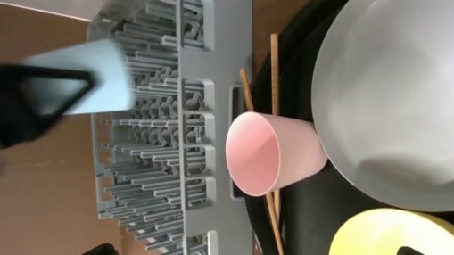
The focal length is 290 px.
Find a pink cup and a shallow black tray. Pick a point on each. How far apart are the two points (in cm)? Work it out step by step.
Pink cup: pixel (263, 154), depth ~ 30.0 cm
Shallow black tray: pixel (323, 201), depth ~ 31.0 cm
Gap across the image ~ 8.1 cm
Depth gap = 31.0 - 30.0 = 1.0 cm
Total distance = sqrt(gap across the image**2 + depth gap**2) = sqrt(8.1**2 + 1.0**2) = 8.2 cm
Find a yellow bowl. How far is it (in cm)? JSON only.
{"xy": [383, 230], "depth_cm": 25.2}
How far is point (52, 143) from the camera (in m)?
0.819
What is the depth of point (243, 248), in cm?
40.3
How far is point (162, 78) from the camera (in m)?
0.554
